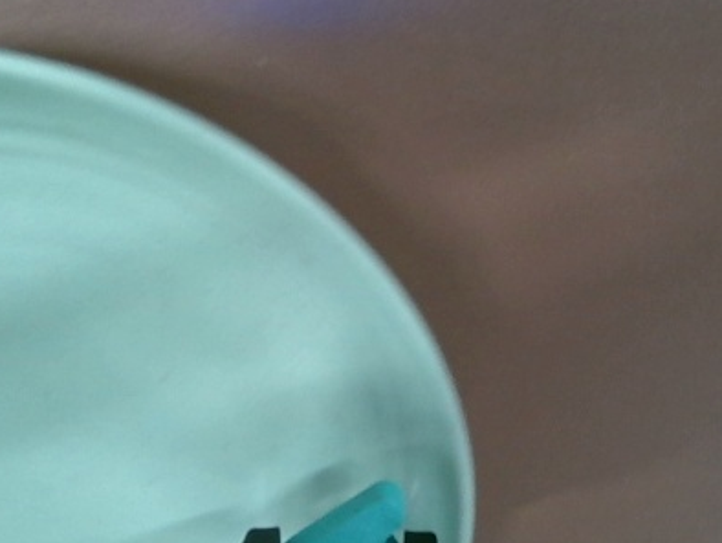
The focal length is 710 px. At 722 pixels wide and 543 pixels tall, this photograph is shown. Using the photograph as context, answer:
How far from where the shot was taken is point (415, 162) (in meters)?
0.151

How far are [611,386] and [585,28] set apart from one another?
0.084 m

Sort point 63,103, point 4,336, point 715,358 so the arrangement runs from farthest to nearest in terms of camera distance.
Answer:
point 715,358, point 4,336, point 63,103

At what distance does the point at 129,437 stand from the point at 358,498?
5.5 centimetres

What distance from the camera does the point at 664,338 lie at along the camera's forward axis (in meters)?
0.169

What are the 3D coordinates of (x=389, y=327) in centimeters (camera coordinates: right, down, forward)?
(0.6, 1.2, 15.4)

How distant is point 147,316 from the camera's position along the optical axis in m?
0.153

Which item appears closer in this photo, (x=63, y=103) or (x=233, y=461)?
(x=63, y=103)

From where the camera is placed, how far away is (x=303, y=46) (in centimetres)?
14.2

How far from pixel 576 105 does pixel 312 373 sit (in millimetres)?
81

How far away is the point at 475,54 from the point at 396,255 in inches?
1.76

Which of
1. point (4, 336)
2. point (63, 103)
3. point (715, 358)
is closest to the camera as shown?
point (63, 103)

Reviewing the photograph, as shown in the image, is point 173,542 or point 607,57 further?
point 173,542

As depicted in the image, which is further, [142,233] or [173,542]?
[173,542]

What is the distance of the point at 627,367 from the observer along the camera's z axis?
0.562ft

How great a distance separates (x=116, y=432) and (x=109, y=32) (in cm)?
8.5

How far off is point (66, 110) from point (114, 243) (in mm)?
29

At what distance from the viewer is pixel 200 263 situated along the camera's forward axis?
150 mm

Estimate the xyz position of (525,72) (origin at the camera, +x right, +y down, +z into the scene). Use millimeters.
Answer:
(34, -41, 147)

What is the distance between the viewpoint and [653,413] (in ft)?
0.578

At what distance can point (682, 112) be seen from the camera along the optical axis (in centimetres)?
15.2

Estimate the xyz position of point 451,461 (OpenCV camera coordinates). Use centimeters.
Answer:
(2.1, 4.4, 16.1)

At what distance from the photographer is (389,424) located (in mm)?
161
